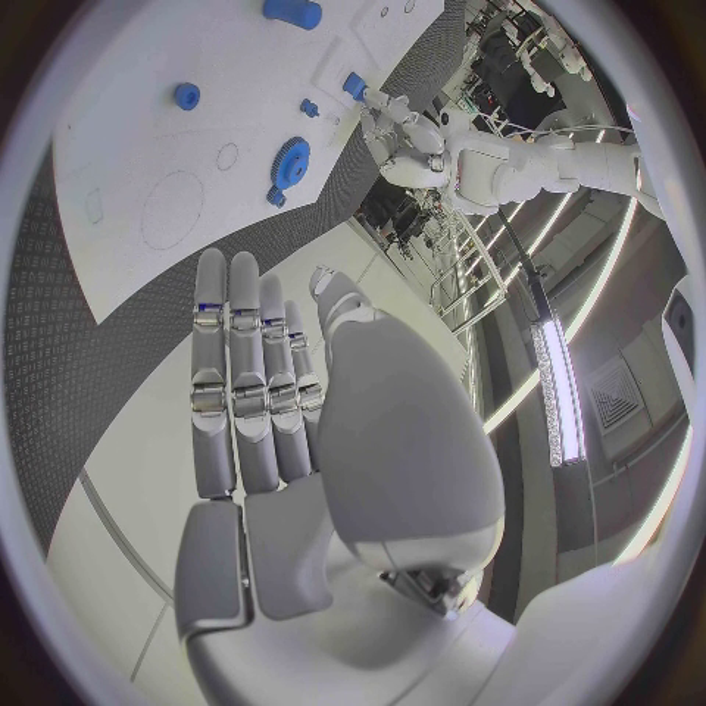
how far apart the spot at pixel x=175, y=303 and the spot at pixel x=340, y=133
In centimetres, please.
31.4
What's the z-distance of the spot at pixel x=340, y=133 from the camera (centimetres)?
24.8
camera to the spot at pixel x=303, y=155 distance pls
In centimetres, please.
19.7
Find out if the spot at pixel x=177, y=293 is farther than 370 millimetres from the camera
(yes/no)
No.
